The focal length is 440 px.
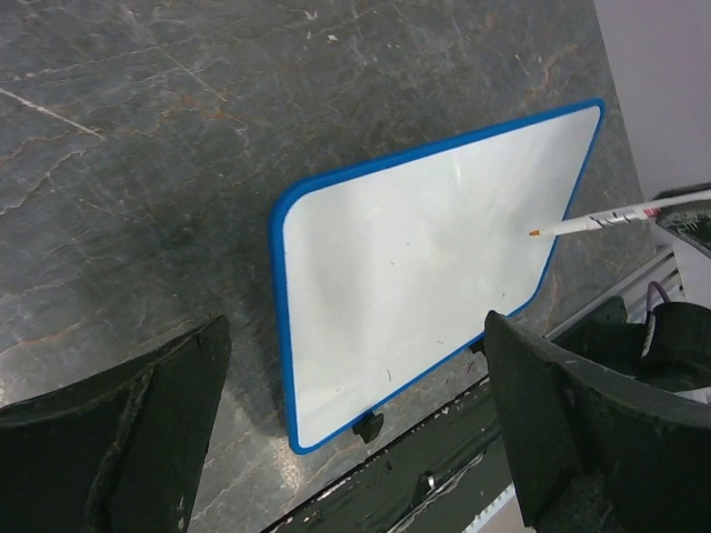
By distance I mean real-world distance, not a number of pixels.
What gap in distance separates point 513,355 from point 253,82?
0.302 meters

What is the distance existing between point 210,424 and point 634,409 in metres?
0.109

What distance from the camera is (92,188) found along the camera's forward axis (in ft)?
0.888

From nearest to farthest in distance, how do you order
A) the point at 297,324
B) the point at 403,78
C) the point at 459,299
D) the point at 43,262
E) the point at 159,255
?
the point at 297,324, the point at 43,262, the point at 159,255, the point at 459,299, the point at 403,78

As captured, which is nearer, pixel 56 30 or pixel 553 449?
pixel 553 449

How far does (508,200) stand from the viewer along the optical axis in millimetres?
314

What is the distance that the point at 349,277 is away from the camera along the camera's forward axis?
0.241m

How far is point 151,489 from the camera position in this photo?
0.093 meters

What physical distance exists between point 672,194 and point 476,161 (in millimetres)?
122

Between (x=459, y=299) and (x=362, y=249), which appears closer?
(x=362, y=249)

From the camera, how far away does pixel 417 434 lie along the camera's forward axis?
1.287 ft

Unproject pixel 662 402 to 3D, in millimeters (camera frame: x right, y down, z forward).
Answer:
(50, 22, 71)

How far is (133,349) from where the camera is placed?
0.276 metres

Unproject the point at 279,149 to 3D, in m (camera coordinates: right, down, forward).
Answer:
(-0.065, -0.093, 0.343)

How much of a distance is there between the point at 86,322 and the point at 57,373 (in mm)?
32

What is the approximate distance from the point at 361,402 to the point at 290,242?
17.2 centimetres

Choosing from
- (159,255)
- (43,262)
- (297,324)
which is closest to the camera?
(297,324)

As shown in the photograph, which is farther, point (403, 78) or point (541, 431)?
point (403, 78)

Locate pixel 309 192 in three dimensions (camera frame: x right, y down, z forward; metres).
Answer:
(-0.023, -0.033, 0.191)

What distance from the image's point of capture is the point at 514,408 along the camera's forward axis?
11.5 cm

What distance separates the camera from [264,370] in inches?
12.66

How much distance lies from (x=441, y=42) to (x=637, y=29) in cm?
39.6

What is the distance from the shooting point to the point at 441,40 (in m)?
0.456
